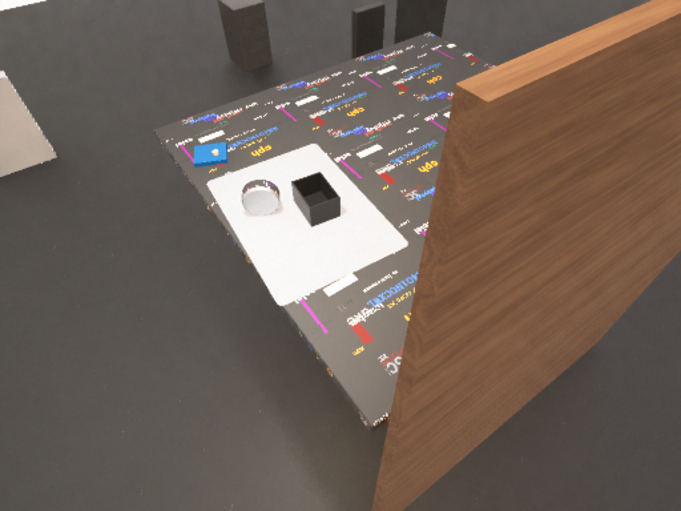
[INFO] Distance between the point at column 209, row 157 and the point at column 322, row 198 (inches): 13.1 inches
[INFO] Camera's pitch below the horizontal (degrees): 50°
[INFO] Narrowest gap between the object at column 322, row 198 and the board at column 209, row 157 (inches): 9.2 inches
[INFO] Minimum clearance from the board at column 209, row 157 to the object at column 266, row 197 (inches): 7.3 inches
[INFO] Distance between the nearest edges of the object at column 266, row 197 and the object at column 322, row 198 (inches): 1.2 inches
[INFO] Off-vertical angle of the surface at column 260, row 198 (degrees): 0°
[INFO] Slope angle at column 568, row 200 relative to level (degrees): 90°
